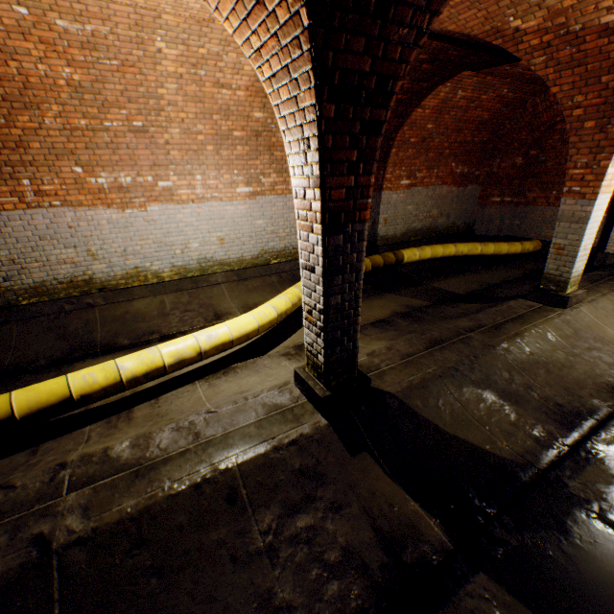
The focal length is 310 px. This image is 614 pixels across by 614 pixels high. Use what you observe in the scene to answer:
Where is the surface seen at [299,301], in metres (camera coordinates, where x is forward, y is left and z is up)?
(5.94, 0.14, 0.10)

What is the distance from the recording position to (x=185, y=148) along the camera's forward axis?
602cm

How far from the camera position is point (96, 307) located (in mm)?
6098

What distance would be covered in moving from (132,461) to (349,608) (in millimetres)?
2028

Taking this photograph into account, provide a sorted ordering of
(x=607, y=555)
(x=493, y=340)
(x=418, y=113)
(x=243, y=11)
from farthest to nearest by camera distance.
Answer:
(x=418, y=113)
(x=493, y=340)
(x=607, y=555)
(x=243, y=11)

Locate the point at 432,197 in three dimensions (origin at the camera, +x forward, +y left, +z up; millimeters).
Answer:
(9945, -4056, 3559)

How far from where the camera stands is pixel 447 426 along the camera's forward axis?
10.8ft

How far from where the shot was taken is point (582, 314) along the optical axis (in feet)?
17.4

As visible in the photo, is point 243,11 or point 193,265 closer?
point 243,11

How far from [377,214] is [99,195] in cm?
687

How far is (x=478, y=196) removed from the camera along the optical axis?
11070 millimetres

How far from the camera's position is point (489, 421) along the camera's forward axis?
3402 mm

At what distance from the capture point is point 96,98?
4902 mm

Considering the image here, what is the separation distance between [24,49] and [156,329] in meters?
4.35

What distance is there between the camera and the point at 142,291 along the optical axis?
6.52m

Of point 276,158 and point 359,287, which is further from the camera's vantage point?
point 276,158

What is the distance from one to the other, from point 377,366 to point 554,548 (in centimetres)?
215

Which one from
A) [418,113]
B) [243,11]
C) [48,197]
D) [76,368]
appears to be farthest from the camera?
[418,113]

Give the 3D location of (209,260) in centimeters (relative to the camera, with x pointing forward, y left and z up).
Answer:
(711, 225, 108)

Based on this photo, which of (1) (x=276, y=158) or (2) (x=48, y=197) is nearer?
(2) (x=48, y=197)

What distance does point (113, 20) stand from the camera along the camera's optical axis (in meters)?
4.07

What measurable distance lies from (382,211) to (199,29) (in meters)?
6.15

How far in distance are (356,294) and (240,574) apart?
7.71ft
